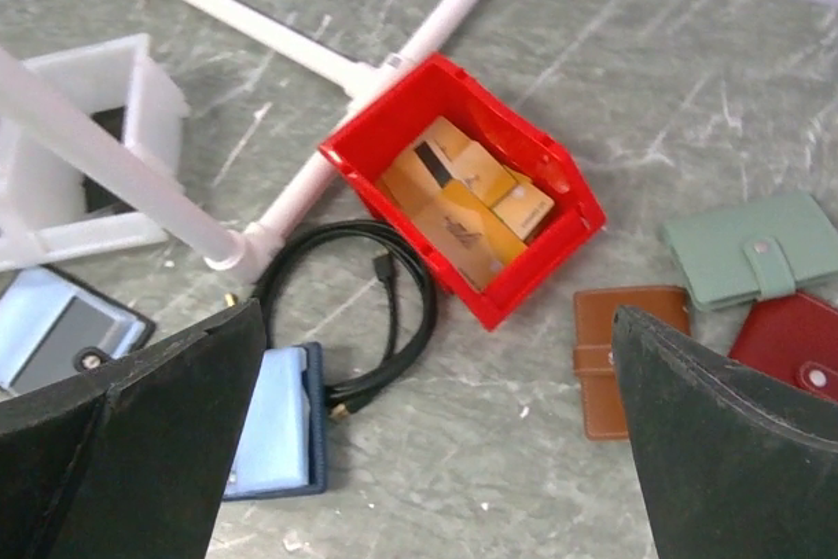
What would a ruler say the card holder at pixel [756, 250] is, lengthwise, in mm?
~106 mm.

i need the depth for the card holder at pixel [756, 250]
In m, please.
~0.406 m.

